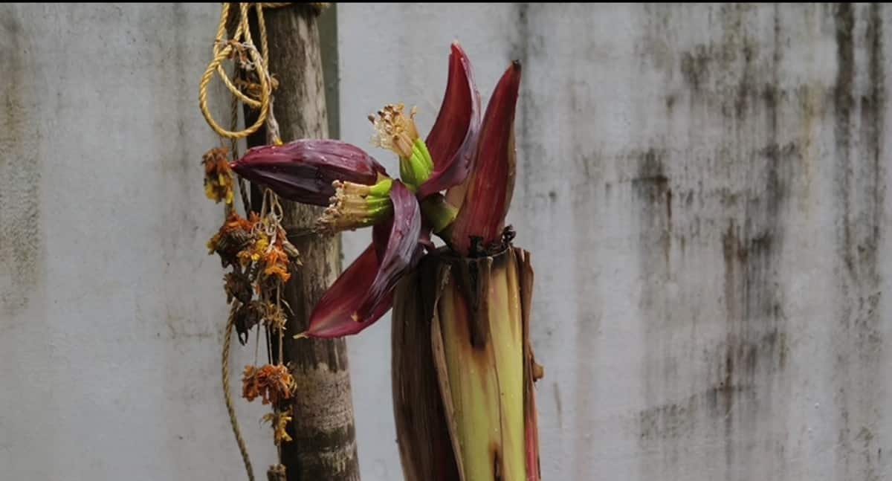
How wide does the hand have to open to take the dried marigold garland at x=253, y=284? 0.3 feet
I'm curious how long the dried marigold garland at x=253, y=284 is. 1.1 feet
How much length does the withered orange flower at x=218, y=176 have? 0.2 feet
